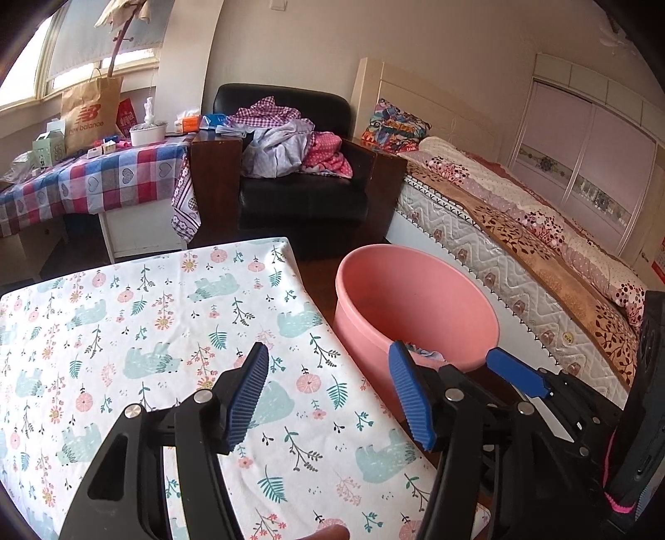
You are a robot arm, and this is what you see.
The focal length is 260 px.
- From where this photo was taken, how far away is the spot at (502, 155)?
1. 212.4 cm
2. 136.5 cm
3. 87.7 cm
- 1
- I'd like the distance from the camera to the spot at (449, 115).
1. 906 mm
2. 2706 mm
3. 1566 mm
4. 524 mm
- 3
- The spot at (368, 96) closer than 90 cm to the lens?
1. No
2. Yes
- 1
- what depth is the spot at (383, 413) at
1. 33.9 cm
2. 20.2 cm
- 2
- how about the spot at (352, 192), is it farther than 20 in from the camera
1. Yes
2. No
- 1
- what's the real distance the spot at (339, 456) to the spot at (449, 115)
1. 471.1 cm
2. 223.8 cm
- 2
